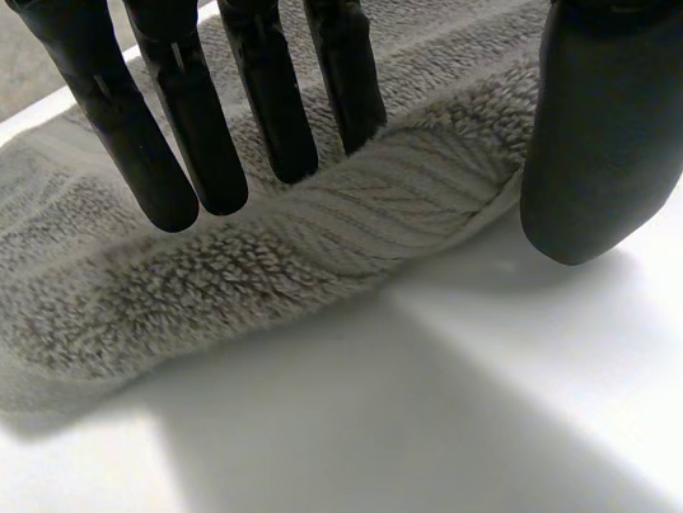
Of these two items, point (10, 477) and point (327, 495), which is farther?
point (10, 477)

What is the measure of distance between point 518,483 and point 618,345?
5.2cm

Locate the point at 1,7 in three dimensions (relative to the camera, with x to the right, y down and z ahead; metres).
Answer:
(-0.369, -0.272, 0.518)

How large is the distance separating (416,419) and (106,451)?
111mm

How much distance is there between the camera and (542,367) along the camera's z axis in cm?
15.3

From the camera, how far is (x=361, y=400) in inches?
6.36

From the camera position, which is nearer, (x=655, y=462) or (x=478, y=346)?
(x=655, y=462)

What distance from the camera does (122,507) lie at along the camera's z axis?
0.162m

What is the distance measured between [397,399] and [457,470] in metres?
0.027

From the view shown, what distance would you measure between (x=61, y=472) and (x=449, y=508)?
0.135 metres

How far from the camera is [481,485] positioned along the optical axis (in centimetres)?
13.8

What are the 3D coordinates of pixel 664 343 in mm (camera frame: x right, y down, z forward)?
(95, 25, 149)

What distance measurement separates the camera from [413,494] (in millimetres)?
141

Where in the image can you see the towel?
(299,252)

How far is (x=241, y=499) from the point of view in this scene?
0.500 feet

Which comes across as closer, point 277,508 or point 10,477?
point 277,508

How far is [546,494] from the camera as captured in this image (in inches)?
5.22

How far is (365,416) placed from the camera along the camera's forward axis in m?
0.158
